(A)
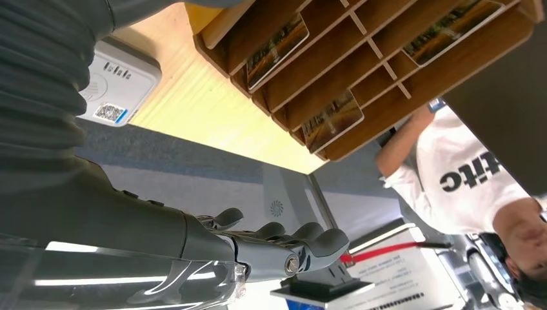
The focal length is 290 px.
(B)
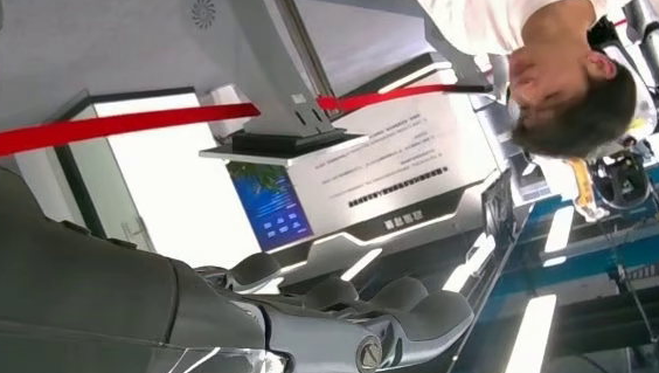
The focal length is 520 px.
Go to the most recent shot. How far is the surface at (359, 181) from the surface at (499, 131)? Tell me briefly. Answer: ~99.9 inches
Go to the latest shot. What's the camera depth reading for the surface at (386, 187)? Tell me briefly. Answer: 359.3 inches.
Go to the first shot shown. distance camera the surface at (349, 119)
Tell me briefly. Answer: Roughly 9.0 inches.
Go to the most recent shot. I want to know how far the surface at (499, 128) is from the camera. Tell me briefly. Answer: 337.9 inches.
